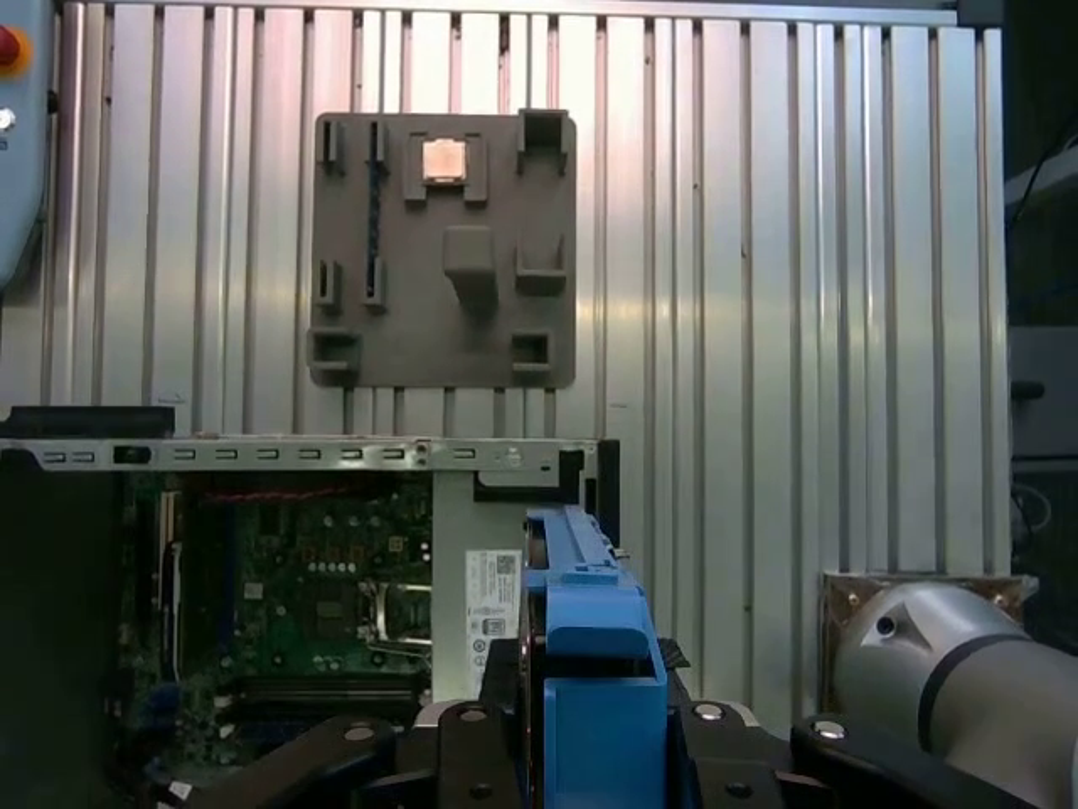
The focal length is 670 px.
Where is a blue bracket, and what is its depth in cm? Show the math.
Pixel: (603, 723)
Edge pixels: (546, 663), (660, 653)
Size in pixels = sqrt((660 - 546)^2 + (663 - 653)^2) = 114 px
Physical size ≈ 2.1 cm
Depth = focal length * physical size / size in pixels = 670 * 2.1 / 114 = 12.3 cm
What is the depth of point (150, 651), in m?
0.500
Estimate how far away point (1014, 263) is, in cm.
140.1
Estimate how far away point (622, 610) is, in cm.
12.2
